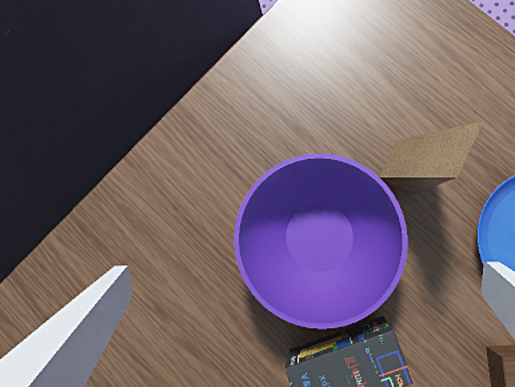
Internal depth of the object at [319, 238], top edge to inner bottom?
6.9 centimeters.
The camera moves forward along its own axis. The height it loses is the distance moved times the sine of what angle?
81°.
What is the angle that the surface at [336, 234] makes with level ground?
0°.
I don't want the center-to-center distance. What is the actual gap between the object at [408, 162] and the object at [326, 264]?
1.9 centimeters.
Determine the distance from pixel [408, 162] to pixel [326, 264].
13.8 centimeters.
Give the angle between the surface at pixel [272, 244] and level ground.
47°.
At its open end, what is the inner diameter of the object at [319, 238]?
14.8 centimeters.
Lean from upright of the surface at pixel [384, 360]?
90°.
